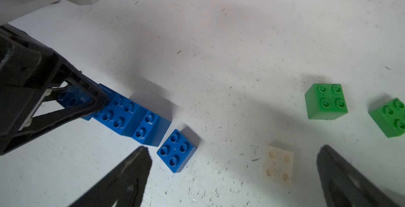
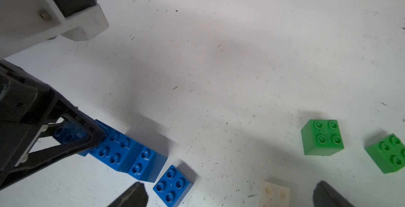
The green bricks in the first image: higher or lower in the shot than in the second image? higher
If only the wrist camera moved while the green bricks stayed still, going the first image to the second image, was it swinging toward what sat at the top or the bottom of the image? the top
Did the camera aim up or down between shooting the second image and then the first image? down
